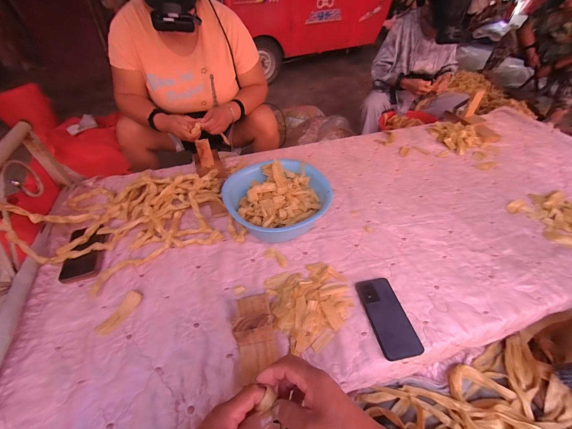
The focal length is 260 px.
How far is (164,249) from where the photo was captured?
2.182 feet

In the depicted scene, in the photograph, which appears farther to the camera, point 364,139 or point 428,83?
point 428,83

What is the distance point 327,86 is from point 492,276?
7.191 ft

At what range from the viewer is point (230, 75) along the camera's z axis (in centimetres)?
92.2

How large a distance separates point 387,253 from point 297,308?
28.2cm

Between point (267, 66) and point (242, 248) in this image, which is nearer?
point (242, 248)

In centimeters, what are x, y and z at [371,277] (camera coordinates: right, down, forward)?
(20.4, 15.0, 61.0)

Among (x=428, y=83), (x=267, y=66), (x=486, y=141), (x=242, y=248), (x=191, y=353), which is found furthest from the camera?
(x=267, y=66)

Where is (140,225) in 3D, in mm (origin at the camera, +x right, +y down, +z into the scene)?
(-401, 29, 710)

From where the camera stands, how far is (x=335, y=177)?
2.831 ft

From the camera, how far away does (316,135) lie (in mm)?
1433

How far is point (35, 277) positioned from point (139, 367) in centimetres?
38.8

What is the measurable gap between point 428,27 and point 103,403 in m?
1.673

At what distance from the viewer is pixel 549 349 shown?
2.602 feet

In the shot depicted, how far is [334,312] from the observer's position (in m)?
0.538

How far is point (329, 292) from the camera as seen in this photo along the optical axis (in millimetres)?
572

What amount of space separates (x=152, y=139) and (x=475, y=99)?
4.298ft

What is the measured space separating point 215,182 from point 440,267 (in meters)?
0.652

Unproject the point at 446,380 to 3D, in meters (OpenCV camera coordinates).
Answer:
(0.479, 0.496, 0.768)

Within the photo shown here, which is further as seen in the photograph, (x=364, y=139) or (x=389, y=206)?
(x=364, y=139)

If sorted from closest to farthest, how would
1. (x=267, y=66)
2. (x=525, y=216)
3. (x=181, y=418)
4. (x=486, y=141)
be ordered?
(x=181, y=418) → (x=525, y=216) → (x=486, y=141) → (x=267, y=66)

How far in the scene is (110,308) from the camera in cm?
58.4

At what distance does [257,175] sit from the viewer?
746 millimetres
